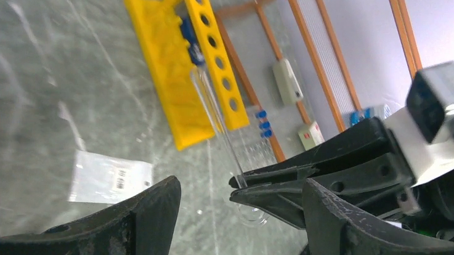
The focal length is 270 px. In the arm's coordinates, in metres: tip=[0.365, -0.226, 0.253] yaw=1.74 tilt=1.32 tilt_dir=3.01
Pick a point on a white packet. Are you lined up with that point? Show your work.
White packet: at (111, 178)
Going straight down, the gripper lands at: (84, 204)
Offset right in the picture ≈ 0.023 m
Offset up in the picture ≈ 0.034 m
Picture right, in the arm's axes = (cos(yaw), sin(yaw)) = (cos(1.74), sin(1.74)) = (-0.168, 0.986)
Picture up, in the arm's axes = (-sin(yaw), cos(yaw)) = (-0.986, -0.168)
Move = offset right × picture right + offset up × picture up = 0.023 × (-0.168, 0.986) + 0.034 × (-0.986, -0.168) = (-0.037, 0.017) m
New position = tip + move = (0.365, -0.226) + (-0.037, 0.017) = (0.328, -0.209) m
Distance to move = √((-0.037)² + 0.017²) = 0.041 m
Lined up (within 0.02 m)? 0.041 ≥ 0.02, so no
